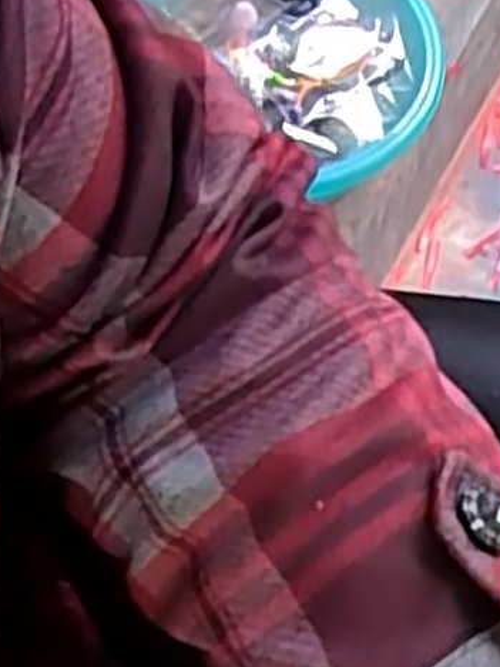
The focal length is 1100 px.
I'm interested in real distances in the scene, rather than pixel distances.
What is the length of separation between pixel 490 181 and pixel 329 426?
71.7 centimetres

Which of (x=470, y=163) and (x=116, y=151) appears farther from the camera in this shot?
(x=470, y=163)

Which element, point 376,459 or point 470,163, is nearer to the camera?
point 376,459

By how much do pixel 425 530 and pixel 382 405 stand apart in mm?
34

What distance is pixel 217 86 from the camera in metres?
0.307

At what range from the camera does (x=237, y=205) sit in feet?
0.973

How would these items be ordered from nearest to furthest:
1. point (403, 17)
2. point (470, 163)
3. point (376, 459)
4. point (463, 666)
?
point (463, 666)
point (376, 459)
point (403, 17)
point (470, 163)

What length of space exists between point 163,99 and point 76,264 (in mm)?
47

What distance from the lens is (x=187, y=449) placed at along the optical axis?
292 mm

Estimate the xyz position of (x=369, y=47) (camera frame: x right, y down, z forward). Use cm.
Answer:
(7.6, -18.2, 68.0)

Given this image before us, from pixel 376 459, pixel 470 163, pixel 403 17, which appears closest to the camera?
pixel 376 459

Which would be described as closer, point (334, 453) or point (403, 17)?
point (334, 453)

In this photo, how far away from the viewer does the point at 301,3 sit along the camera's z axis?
0.694 meters

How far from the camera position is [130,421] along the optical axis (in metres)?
0.302

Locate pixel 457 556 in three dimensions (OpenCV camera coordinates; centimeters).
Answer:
(4.9, 5.1, 26.3)

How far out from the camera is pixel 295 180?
0.320 metres

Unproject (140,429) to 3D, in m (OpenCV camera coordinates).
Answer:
(-0.028, 0.024, 0.298)

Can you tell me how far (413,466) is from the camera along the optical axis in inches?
11.03

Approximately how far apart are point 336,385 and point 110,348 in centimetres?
6.0

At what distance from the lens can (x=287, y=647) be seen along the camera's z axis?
275 mm

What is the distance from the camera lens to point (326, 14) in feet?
2.248

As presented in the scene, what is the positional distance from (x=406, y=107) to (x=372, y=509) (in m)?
0.473

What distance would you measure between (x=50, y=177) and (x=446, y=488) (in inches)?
4.73
